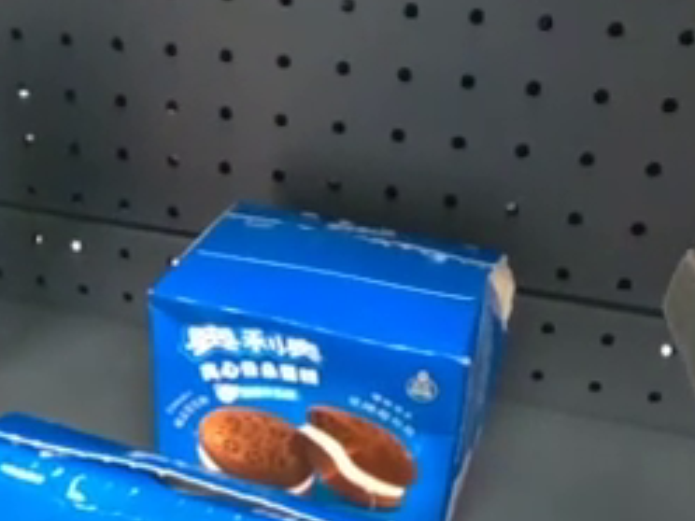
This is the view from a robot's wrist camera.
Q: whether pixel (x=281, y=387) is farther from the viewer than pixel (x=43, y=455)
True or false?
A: True
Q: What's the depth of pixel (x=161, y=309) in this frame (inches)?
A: The distance between the camera and pixel (x=161, y=309) comes out to 11.9 in.
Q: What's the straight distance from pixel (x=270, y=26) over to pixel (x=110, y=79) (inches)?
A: The segment joining pixel (x=270, y=26) and pixel (x=110, y=79) has a length of 3.0 in.
